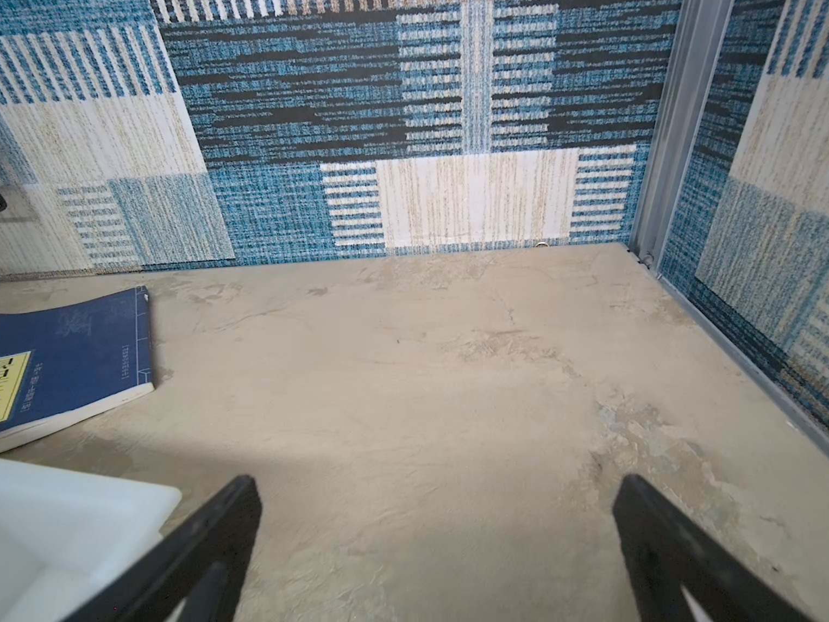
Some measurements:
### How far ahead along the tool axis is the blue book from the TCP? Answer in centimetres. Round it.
19 cm

